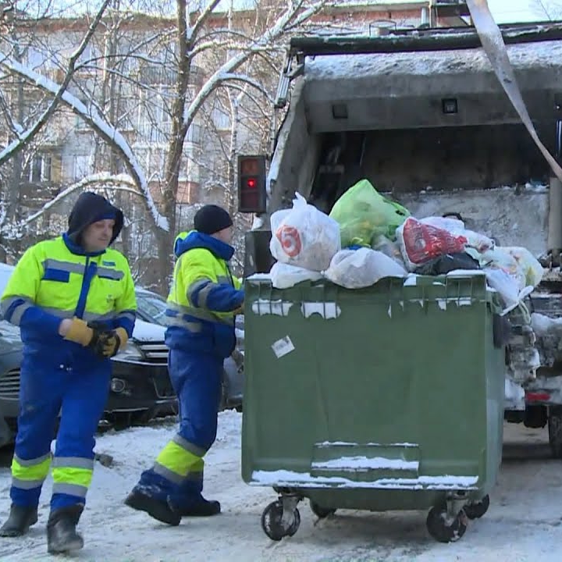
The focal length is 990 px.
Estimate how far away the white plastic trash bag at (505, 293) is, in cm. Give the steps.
Edges: (487, 267), (510, 311)
Actual size ≈ 22.5 cm
Apparent size = √((510 - 487)² + (311 - 267)²) = 50 px
Distance = focal length × actual size / apparent size = 990 × 22.5 / 50 = 445.5 cm
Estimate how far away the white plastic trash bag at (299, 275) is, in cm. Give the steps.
Edges: (272, 265), (322, 278)
Actual size ≈ 21.8 cm
Apparent size = √((322 - 272)² + (278 - 265)²) = 52 px
Distance = focal length × actual size / apparent size = 990 × 21.8 / 52 = 415.0 cm
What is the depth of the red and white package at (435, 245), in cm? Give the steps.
Edges: (398, 240), (466, 240)
Actual size ≈ 30.6 cm
Apparent size = 466 - 398 = 68 px
Distance = focal length × actual size / apparent size = 990 × 30.6 / 68 = 445.5 cm
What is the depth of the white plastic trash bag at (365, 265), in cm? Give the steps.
Edges: (323, 273), (403, 265)
Actual size ≈ 33.4 cm
Apparent size = √((403 - 323)² + (273 - 265)²) = 80 px
Distance = focal length × actual size / apparent size = 990 × 33.4 / 80 = 413.3 cm
